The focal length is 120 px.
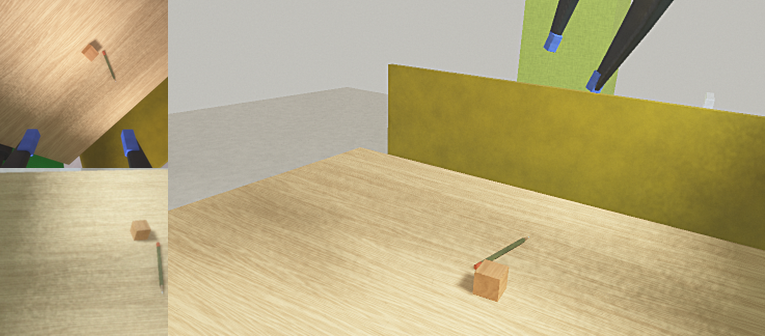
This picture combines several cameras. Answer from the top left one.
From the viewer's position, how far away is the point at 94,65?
0.420m

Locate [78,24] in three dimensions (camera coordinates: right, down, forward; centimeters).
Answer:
(-1.4, -17.8, 34.9)

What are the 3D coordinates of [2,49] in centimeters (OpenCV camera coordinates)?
(-21.6, -9.1, 33.0)

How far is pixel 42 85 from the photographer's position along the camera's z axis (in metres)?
0.401

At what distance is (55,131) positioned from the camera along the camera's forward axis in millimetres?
504

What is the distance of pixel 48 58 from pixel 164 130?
1.999ft

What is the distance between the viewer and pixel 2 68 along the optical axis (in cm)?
35.0

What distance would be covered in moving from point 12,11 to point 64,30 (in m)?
0.128

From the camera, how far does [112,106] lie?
53.6 cm

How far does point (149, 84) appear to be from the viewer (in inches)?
21.29

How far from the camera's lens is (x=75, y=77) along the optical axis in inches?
16.54

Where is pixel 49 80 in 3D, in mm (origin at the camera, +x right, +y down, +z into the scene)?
(-112, -11, 402)

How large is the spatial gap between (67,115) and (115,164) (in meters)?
0.389

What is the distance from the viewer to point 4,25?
1.012 feet

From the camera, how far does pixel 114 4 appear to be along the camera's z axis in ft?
1.151
